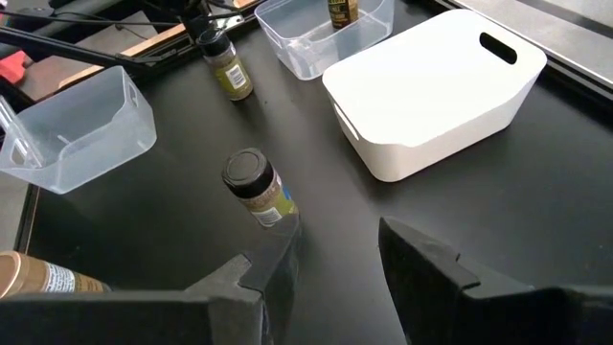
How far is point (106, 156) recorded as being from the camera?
1.570ft

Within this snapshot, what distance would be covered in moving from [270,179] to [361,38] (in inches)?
12.57

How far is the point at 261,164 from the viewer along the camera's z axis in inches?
10.84

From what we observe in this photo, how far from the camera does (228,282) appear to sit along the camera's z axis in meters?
0.061

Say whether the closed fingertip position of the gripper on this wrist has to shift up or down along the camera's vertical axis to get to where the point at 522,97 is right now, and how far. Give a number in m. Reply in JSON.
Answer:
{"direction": "up", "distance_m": 0.097}

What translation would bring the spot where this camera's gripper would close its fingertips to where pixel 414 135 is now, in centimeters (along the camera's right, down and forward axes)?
(8.6, -5.5, 18.8)

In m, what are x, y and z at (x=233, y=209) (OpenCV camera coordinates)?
(-0.100, 0.044, 0.393)

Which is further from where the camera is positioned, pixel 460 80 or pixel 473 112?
pixel 460 80

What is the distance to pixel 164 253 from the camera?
0.380m

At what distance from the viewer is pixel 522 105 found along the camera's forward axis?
37.2 cm

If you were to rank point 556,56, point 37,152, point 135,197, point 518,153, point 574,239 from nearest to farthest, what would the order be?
1. point 574,239
2. point 518,153
3. point 556,56
4. point 135,197
5. point 37,152

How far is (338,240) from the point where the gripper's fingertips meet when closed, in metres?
0.231

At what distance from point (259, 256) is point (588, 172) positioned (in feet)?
1.214

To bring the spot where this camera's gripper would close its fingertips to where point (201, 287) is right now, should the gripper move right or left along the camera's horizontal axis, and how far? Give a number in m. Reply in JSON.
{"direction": "left", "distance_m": 0.032}

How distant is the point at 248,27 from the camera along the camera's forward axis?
0.648m

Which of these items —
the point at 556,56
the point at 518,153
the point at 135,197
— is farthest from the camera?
the point at 135,197

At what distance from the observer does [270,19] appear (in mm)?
565

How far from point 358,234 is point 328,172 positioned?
0.092 m

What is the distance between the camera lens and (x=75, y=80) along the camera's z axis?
692mm

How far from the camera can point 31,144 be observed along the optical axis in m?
0.509

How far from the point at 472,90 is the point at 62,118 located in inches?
25.42

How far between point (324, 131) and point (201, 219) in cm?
19.8

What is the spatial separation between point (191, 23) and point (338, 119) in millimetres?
284

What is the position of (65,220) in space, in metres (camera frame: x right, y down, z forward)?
(-0.367, 0.069, 0.458)

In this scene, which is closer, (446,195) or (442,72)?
(446,195)

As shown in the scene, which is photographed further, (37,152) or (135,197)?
(37,152)

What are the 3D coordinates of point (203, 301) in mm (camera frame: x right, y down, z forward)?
(-12, 14, 35)
